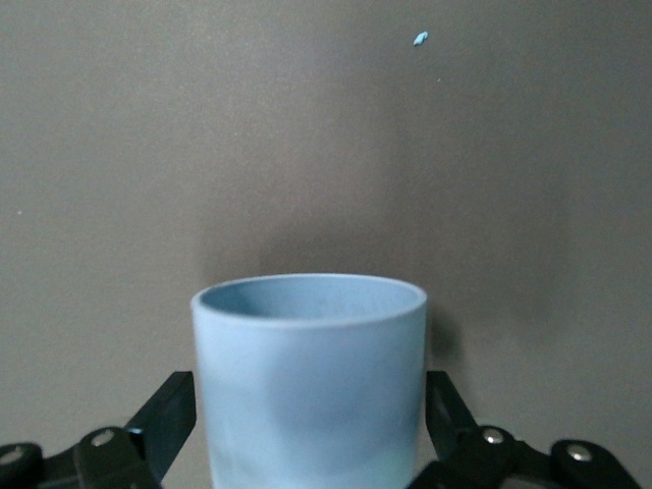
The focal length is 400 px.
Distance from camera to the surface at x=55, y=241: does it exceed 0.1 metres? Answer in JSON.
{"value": true}
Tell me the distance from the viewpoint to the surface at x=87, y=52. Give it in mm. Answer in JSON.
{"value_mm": 198}
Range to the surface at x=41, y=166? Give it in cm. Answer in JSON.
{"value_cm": 19.8}
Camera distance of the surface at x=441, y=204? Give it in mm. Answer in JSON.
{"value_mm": 178}
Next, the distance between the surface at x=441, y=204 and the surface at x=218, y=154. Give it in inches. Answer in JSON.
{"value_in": 4.2}
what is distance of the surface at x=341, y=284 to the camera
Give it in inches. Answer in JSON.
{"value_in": 6.7}
